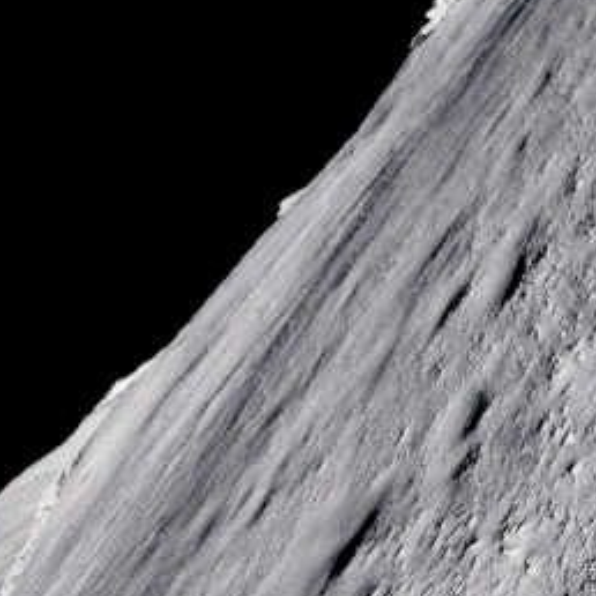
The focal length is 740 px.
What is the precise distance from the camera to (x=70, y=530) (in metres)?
33.0

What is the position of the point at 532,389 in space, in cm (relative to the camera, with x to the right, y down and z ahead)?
(139, 55, 419)

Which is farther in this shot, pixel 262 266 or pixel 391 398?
pixel 262 266

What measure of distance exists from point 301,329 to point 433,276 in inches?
240

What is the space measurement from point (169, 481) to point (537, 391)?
13534mm

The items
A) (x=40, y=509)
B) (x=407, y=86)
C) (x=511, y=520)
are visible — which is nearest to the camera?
(x=511, y=520)

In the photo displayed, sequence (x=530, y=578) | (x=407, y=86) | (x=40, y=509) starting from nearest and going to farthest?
(x=530, y=578)
(x=407, y=86)
(x=40, y=509)

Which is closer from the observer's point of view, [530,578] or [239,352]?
[530,578]

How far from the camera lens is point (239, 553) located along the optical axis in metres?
7.85

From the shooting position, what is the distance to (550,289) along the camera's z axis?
484 cm

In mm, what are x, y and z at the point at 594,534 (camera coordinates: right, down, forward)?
(1267, 1012, 2909)

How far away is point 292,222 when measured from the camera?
131ft

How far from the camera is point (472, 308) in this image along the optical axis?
604 cm

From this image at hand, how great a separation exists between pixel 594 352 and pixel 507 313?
1.48 m

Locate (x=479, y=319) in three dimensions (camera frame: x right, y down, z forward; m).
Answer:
(1.45, 0.19, 5.72)

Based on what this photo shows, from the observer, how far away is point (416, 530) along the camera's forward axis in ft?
14.5

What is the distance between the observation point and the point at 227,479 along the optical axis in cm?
1095

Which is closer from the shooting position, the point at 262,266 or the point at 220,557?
the point at 220,557

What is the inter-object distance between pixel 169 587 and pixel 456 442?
257 inches

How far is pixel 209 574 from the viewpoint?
8434mm

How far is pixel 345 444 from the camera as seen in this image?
6889mm

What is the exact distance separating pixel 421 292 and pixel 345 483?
8.15 feet

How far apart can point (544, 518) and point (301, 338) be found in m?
9.76
